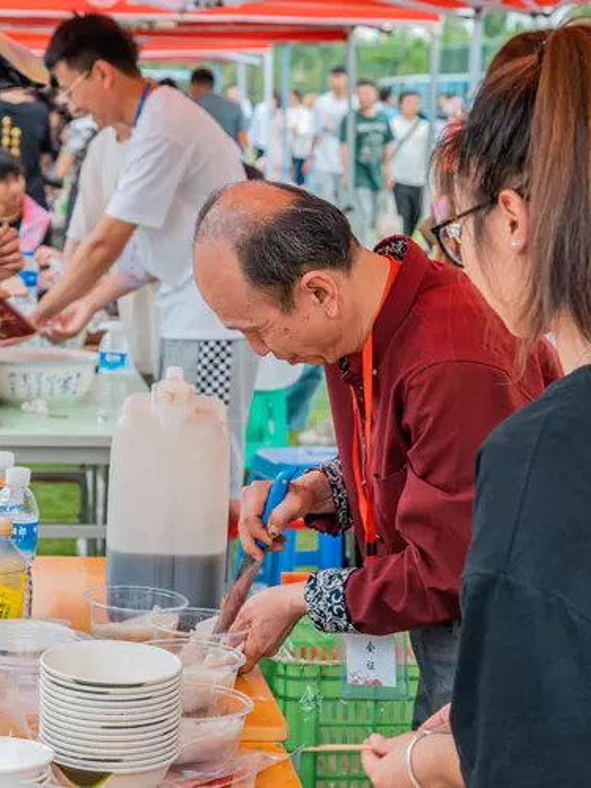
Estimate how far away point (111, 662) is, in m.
1.774
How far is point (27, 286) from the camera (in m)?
6.486
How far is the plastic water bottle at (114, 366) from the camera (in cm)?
473.0
